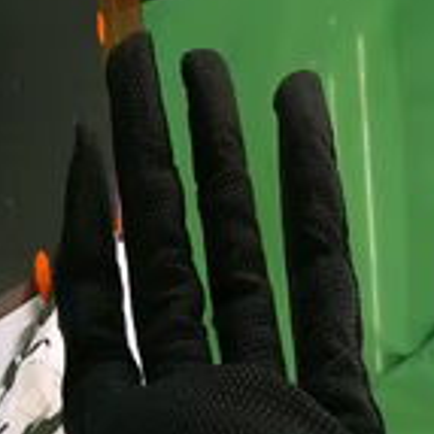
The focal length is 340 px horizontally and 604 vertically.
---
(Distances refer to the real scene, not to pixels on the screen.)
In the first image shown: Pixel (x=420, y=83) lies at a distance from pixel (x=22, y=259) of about 4.5 feet.
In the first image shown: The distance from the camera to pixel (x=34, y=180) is 0.8 feet.
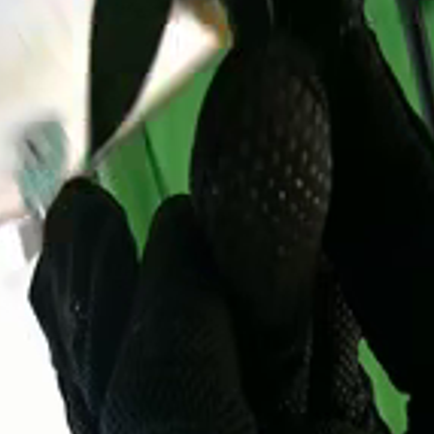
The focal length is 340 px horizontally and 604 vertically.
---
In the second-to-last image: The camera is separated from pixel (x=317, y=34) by 4.1 feet.
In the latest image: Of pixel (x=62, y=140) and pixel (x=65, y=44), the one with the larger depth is pixel (x=62, y=140).
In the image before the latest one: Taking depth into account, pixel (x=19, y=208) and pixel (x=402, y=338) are 4.5 feet apart.
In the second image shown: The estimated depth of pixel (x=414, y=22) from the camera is 1.2 feet.
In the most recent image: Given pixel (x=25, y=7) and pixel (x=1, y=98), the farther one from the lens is pixel (x=1, y=98).
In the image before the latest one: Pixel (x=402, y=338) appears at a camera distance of 4.2 feet.
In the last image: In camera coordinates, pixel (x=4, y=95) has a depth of 0.6 feet.
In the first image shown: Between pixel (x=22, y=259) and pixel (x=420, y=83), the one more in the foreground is pixel (x=22, y=259).
